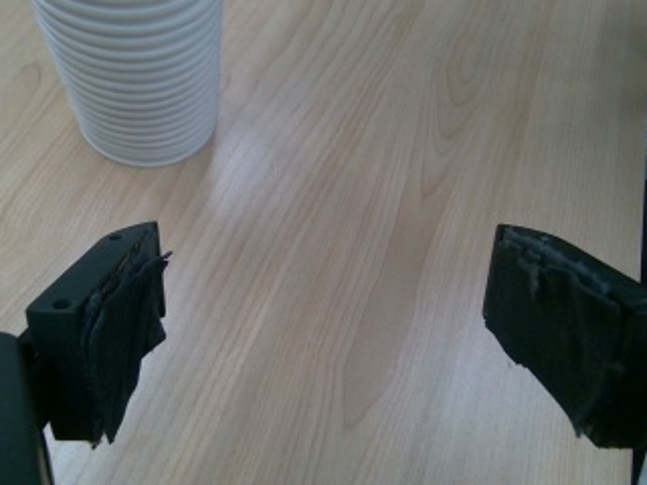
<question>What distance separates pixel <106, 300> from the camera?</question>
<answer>Roughly 2.9 inches.</answer>
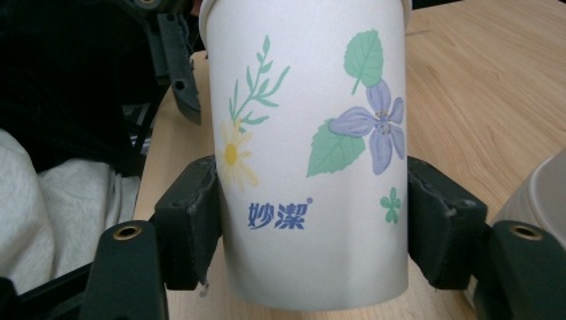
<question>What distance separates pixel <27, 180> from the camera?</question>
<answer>Roughly 9.1 inches.</answer>
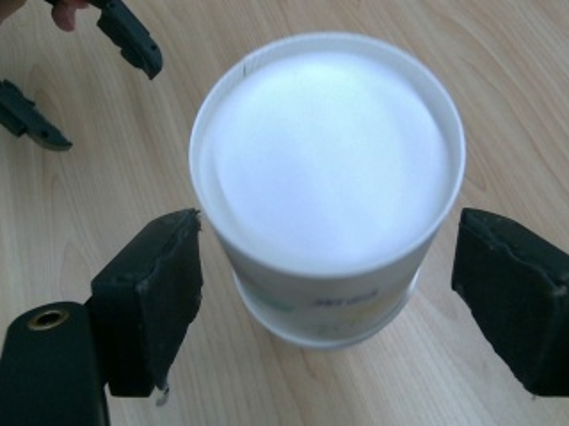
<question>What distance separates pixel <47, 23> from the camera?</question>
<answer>Roughly 14.1 inches.</answer>
